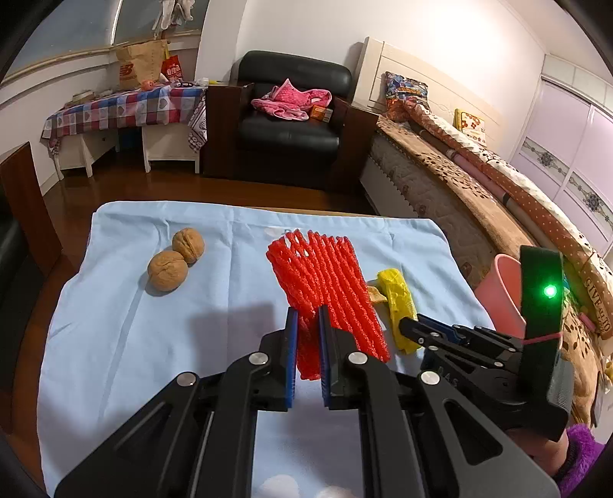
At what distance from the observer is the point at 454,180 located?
2.305 ft

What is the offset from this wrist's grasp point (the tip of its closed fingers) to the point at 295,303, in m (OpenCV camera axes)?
(-0.007, -0.007, -0.003)

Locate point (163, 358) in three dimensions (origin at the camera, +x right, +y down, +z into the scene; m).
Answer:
(-0.114, 0.084, 0.148)

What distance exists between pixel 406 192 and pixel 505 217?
456 millimetres

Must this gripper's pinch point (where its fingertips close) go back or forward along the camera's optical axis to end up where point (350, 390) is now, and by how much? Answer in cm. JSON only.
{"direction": "back", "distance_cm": 6.4}

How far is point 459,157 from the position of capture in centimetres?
89.5

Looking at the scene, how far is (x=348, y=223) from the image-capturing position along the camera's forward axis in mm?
318

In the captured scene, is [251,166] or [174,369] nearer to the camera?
[174,369]

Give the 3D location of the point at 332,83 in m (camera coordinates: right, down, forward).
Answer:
(0.177, -1.189, 1.346)

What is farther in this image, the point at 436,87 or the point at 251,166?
the point at 436,87

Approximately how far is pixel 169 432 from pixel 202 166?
1455 millimetres

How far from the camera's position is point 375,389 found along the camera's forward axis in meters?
0.061

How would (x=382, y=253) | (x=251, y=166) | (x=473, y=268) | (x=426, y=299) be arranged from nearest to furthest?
(x=426, y=299) → (x=382, y=253) → (x=473, y=268) → (x=251, y=166)

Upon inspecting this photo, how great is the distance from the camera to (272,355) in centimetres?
8.3

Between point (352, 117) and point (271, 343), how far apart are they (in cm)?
126.1

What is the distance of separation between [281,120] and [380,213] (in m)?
0.730

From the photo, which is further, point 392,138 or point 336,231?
point 392,138

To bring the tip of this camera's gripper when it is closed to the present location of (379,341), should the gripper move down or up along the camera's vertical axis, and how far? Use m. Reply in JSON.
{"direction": "down", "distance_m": 0.020}

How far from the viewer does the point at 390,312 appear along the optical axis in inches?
9.24

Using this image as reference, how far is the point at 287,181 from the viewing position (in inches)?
51.50

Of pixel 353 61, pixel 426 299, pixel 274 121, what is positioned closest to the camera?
pixel 426 299

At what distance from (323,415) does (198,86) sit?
4.712 ft

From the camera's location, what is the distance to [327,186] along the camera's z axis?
1.353 m

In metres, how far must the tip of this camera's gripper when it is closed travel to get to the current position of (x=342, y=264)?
0.045

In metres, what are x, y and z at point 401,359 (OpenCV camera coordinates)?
(0.091, 0.103, 0.199)

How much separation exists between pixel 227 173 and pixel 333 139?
2.044 ft

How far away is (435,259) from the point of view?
0.315 meters
